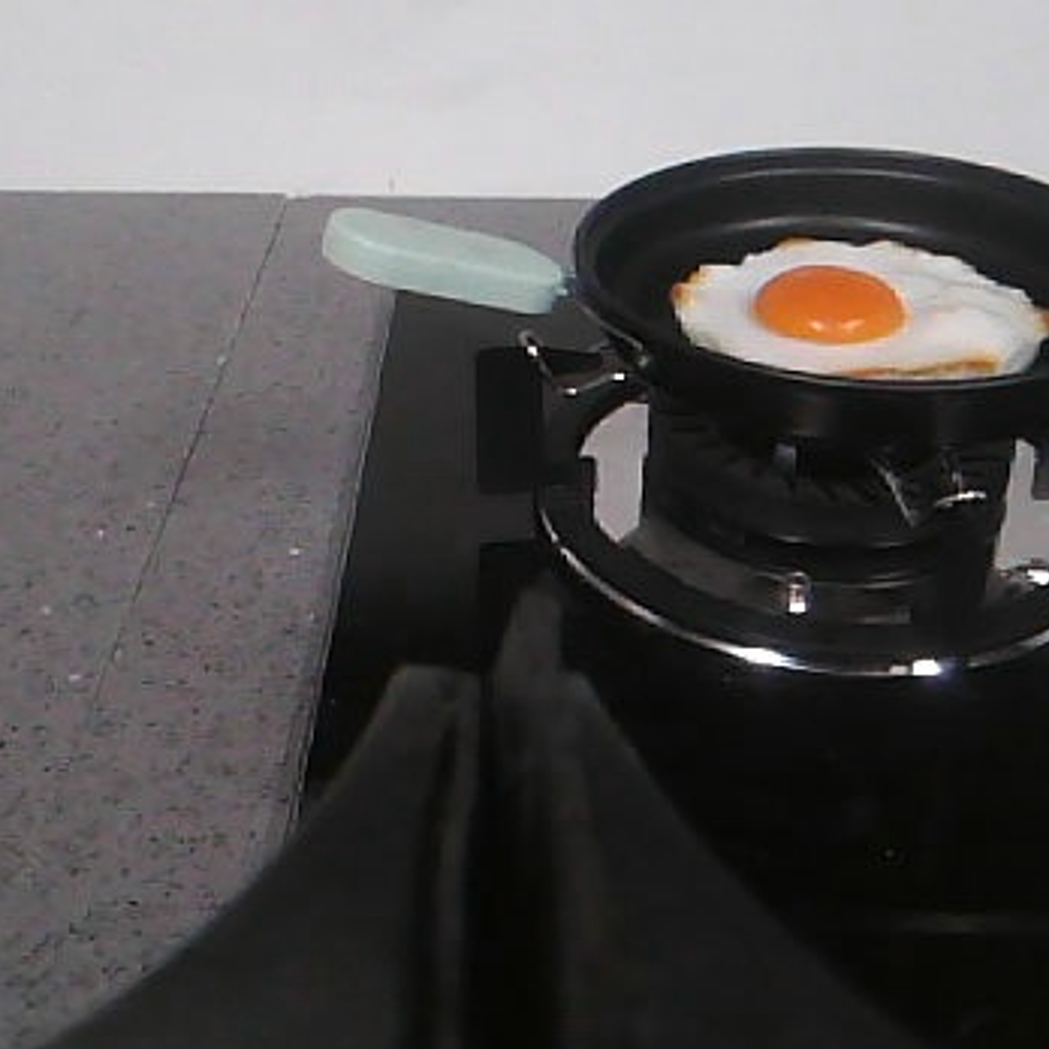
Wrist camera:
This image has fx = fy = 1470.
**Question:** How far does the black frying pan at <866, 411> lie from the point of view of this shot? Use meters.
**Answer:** 0.365 meters

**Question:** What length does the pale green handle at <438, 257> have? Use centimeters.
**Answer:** 6.4 centimeters

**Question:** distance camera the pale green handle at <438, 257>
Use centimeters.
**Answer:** 36.8 centimeters

